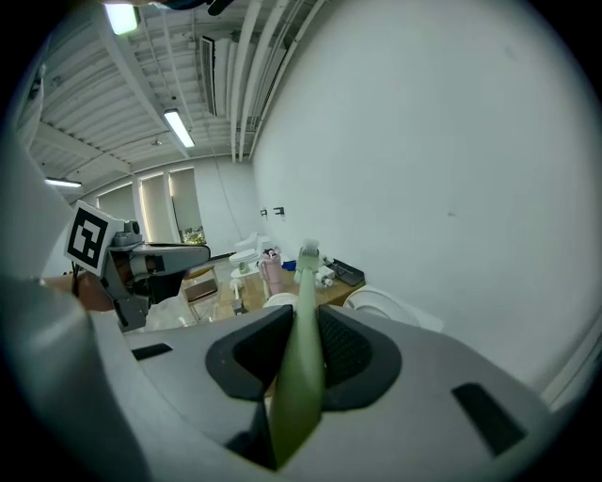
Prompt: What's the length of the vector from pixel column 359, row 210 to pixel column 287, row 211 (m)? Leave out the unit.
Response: 1.1

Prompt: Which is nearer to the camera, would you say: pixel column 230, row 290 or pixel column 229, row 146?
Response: pixel column 230, row 290

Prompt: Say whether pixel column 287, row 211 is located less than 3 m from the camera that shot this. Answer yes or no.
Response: Yes

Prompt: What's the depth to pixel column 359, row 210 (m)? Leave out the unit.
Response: 0.7

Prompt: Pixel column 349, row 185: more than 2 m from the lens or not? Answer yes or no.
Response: No

